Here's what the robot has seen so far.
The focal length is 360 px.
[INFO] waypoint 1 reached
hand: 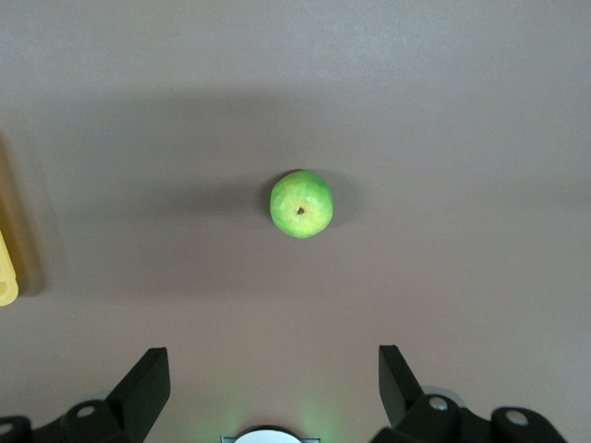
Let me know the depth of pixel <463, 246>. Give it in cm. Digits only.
50.0
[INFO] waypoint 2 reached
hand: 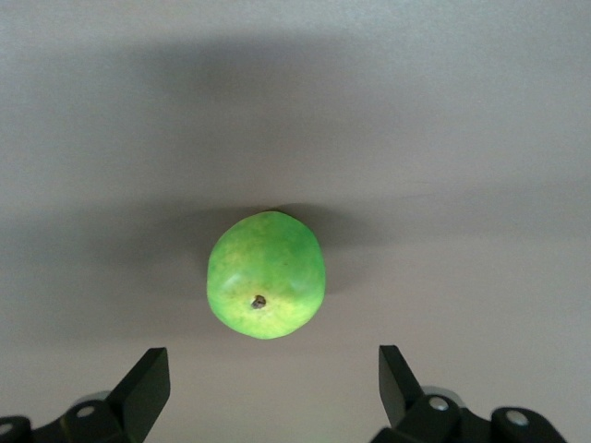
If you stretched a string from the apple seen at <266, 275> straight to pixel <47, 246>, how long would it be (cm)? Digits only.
19.2
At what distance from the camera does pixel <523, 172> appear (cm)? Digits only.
23.8
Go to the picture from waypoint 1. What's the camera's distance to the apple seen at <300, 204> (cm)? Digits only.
40.8
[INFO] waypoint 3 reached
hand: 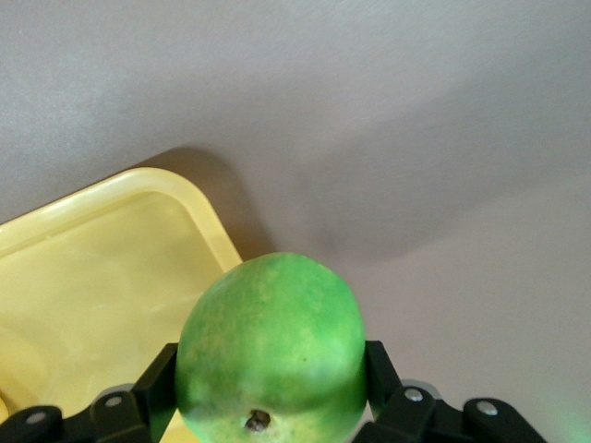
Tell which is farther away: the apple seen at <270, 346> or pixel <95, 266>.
pixel <95, 266>
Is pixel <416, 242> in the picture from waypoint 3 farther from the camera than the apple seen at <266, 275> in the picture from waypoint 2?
yes
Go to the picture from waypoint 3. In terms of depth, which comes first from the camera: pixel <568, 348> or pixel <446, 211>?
pixel <446, 211>
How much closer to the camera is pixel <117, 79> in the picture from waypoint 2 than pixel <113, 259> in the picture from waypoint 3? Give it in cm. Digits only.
4.3
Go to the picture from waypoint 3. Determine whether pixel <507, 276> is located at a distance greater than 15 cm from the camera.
yes
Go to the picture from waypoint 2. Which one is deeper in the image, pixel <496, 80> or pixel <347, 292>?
pixel <347, 292>
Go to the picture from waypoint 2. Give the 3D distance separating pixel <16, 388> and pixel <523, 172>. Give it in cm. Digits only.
49.9
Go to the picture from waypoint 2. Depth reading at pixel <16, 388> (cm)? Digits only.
36.2
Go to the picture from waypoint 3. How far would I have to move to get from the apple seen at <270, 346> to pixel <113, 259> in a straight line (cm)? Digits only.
18.9
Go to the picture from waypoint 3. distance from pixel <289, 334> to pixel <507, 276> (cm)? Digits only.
23.2
